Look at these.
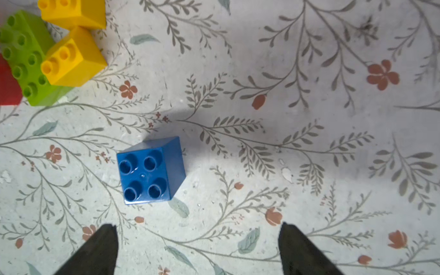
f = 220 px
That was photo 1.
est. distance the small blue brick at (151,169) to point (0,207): 0.183 m.
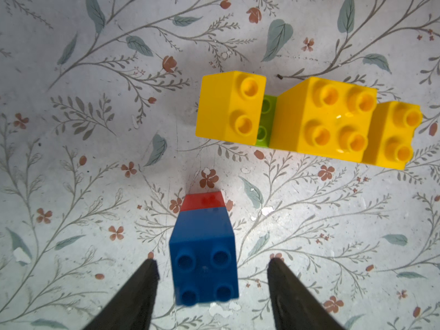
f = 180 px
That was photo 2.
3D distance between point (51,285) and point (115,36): 0.206 m.
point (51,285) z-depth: 0.163 m.
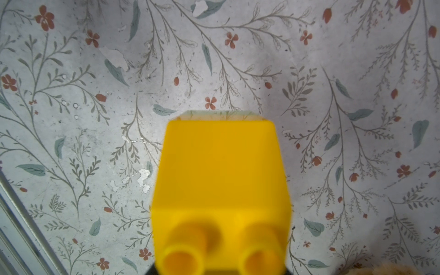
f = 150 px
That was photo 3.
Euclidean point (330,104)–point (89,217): 0.327 m.
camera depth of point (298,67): 0.163 m.
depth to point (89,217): 0.203 m.
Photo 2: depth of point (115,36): 0.139 m.
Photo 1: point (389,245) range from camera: 0.168 m.
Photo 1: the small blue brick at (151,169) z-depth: 0.130 m.
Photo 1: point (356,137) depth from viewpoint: 0.158 m.
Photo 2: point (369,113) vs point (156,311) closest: Point (369,113).
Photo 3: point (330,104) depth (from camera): 0.172 m.
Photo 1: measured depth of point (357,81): 0.151 m.
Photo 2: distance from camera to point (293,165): 0.157 m.
